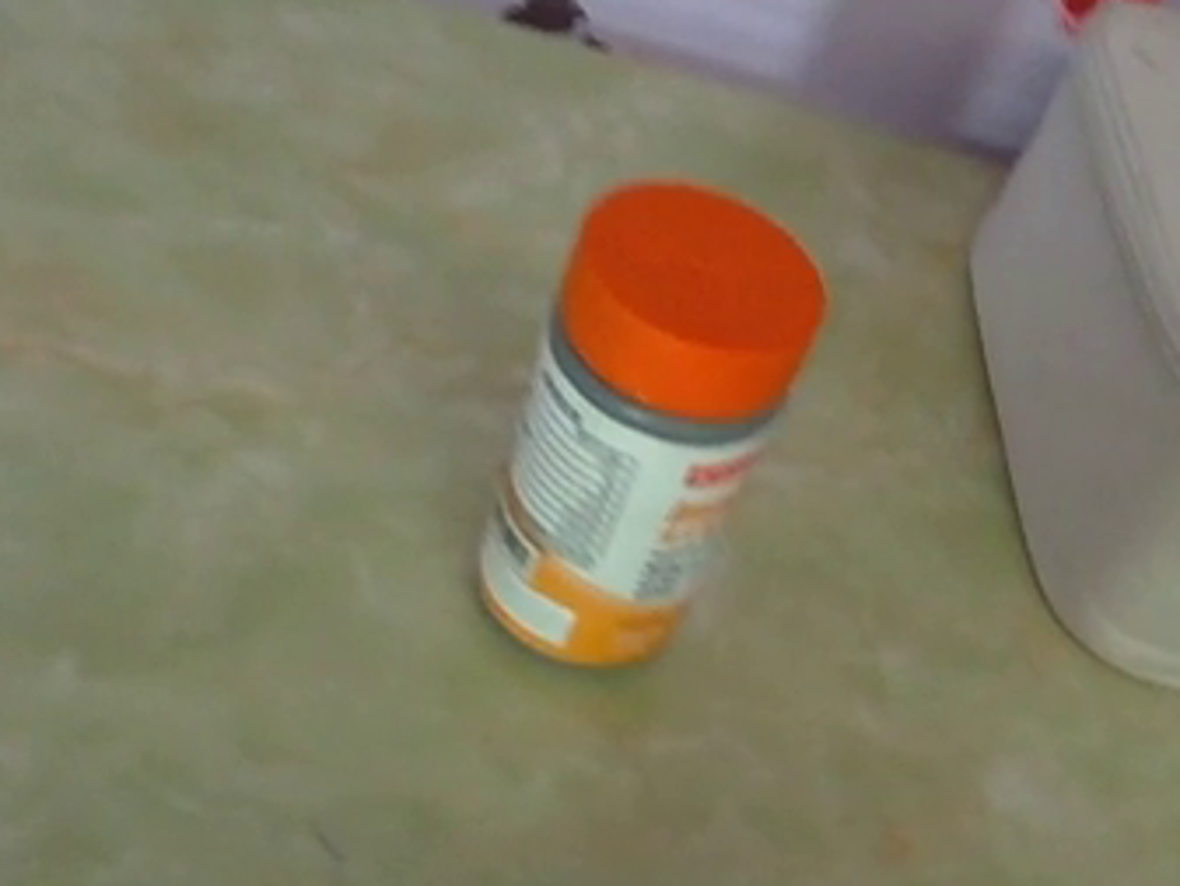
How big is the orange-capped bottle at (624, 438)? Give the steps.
Physical size ≈ 11.3 cm
Opposite edges: (529, 646), (735, 201)
Size in the image = √((735 - 529)² + (646 - 201)²) = 490 px
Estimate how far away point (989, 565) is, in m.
0.41
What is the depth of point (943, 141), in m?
0.58
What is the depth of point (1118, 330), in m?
0.38
